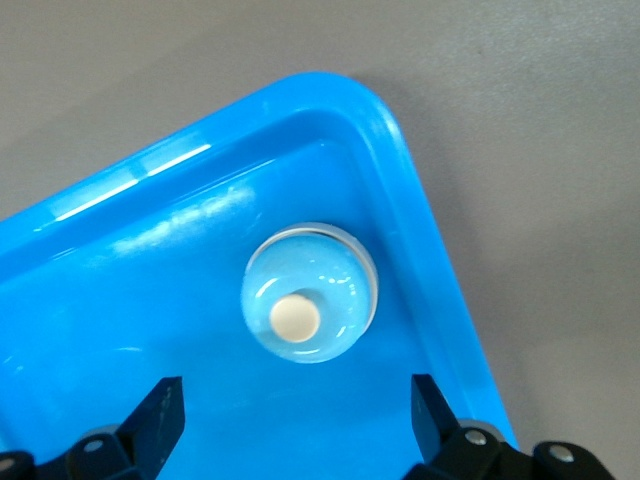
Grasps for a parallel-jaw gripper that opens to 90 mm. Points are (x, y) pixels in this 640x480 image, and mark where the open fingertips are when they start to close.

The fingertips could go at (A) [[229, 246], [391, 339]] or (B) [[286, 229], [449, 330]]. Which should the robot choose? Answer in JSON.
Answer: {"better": "A", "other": "blocked"}

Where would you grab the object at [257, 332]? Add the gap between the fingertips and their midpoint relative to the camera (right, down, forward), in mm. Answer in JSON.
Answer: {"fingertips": [[234, 241], [392, 332]], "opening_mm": 85, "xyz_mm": [-4, 21, 181]}

